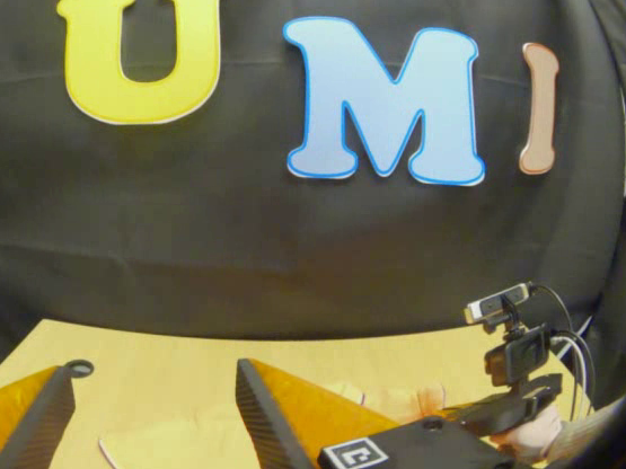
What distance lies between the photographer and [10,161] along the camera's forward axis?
50.7 cm

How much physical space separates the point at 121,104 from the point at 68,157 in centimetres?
15.7

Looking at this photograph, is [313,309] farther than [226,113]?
Yes

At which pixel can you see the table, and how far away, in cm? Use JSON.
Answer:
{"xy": [153, 354], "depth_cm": 61.4}

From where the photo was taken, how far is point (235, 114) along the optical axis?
1.975ft

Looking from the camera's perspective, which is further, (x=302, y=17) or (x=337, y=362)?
(x=337, y=362)

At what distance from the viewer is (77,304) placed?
619 mm

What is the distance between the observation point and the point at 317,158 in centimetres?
63.4

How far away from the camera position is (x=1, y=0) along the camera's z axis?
1.318 feet

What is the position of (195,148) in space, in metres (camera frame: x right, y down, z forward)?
(-0.203, -0.176, 0.600)

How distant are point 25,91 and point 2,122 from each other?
89mm

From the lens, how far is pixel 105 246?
60.2cm

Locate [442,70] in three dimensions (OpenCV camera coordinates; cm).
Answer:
(29.7, -33.9, 62.9)

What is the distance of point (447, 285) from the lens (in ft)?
2.604

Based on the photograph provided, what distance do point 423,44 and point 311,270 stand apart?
0.549 metres

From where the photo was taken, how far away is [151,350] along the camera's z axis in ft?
2.050

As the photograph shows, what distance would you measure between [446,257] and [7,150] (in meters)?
0.963
